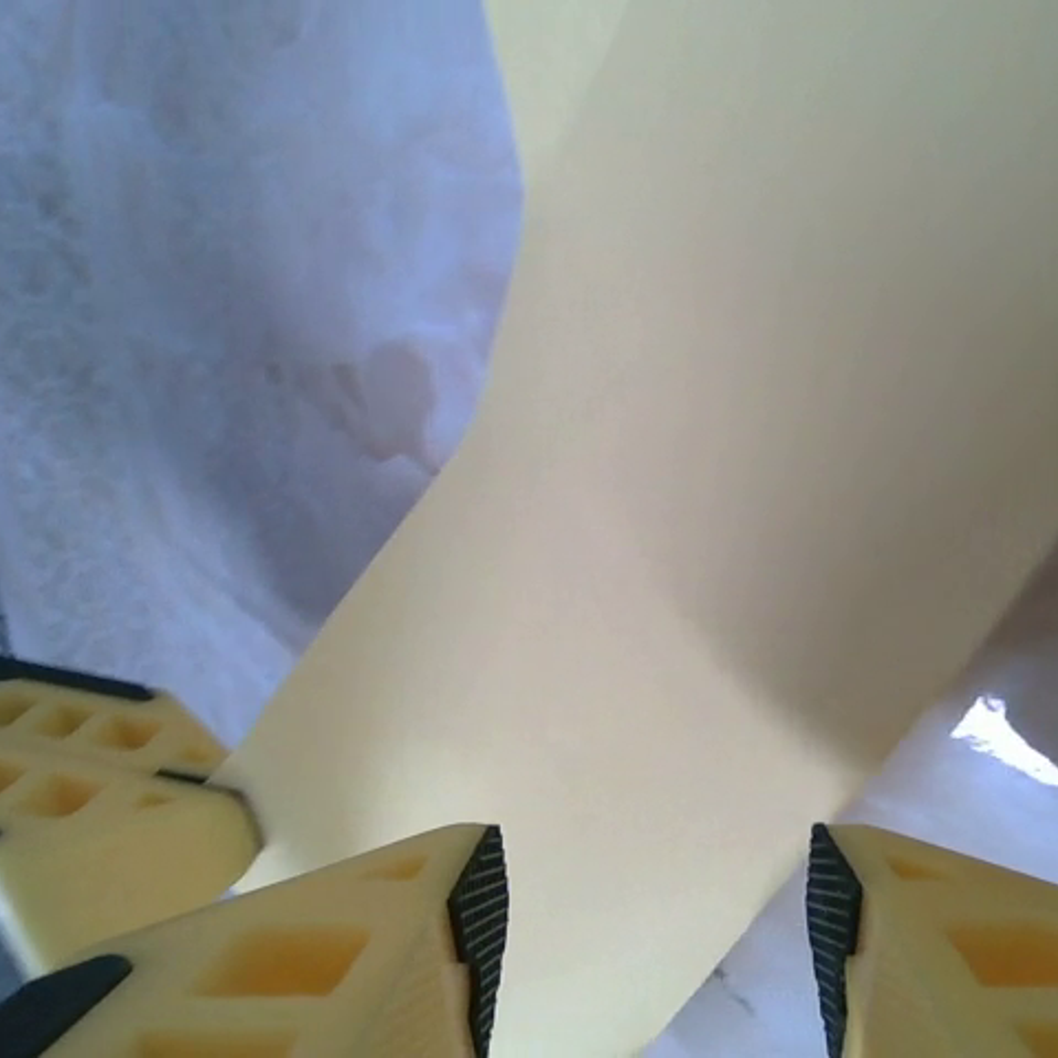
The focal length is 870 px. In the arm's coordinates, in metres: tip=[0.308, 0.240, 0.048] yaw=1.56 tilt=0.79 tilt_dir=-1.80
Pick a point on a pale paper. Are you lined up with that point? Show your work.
Pale paper: at (860, 270)
Spot straight below the gripper: (850, 736)
Offset right in the image ≈ -0.002 m
Offset up in the image ≈ 0.062 m
Image right, in the arm's axes = (cos(yaw), sin(yaw)) = (cos(1.56), sin(1.56)) = (0.011, 1.000)
Image up, in the arm's axes = (-sin(yaw), cos(yaw)) = (-1.000, 0.011)
Move = offset right * image right + offset up * image up = -0.002 * (0.011, 1.000) + 0.062 * (-1.000, 0.011) = (-0.062, -0.001) m
Target = tip + move = (0.308, 0.240) + (-0.062, -0.001) = (0.246, 0.239) m
Distance to move = sqrt((-0.062)^2 + (-0.001)^2) = 0.062 m
Lined up (within 0.02 m)? 0.062 >= 0.02, so no
